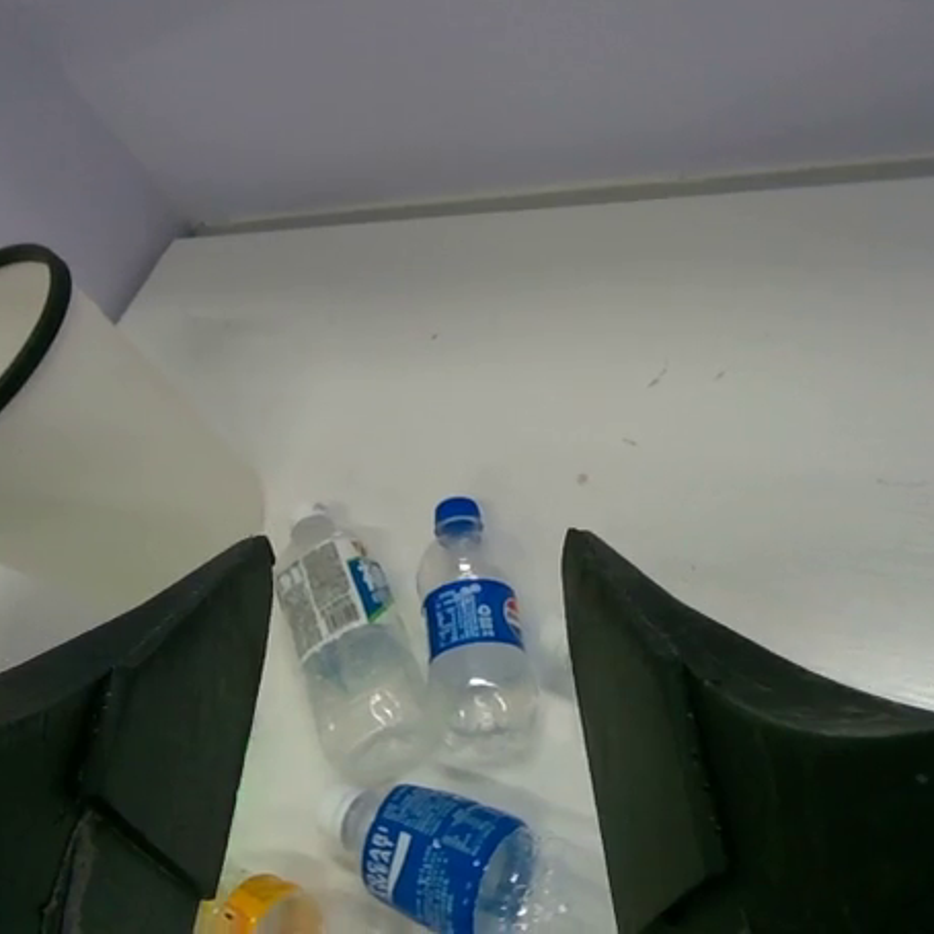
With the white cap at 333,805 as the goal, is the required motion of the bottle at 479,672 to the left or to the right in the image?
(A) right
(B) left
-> (B) left
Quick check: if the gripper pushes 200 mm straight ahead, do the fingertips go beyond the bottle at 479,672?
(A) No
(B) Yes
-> (B) Yes
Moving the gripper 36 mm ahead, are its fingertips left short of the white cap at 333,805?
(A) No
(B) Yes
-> (B) Yes
